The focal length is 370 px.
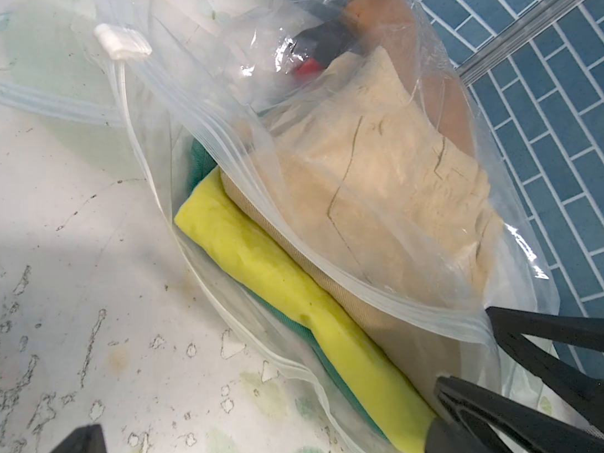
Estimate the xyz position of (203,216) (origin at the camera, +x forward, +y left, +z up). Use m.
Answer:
(0.245, 0.067, 0.006)

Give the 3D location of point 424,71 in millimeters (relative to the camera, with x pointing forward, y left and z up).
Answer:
(441, -138, 166)

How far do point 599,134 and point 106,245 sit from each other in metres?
0.812

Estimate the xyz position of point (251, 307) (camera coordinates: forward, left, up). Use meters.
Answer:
(0.281, 0.040, -0.058)

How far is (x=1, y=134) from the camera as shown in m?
0.211

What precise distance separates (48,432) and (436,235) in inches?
12.22

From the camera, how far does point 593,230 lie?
699 millimetres

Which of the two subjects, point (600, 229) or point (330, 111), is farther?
point (600, 229)

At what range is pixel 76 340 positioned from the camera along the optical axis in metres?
0.198

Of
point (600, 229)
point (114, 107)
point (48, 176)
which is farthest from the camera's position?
point (600, 229)

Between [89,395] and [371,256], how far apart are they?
0.641 ft

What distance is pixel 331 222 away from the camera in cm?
27.0

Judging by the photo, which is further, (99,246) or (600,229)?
(600,229)

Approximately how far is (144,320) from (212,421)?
7.4 cm

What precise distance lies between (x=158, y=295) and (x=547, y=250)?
748mm

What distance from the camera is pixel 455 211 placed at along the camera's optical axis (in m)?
0.373

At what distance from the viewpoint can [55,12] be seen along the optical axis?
26.8 centimetres

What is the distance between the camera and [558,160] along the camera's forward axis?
74.2 centimetres

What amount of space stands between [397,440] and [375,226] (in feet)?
0.441

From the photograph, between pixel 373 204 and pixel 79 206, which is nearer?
pixel 79 206

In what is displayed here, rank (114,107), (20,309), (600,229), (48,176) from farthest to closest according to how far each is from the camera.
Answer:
(600,229)
(114,107)
(48,176)
(20,309)

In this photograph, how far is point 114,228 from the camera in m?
0.236

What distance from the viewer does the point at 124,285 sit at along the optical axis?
0.744ft
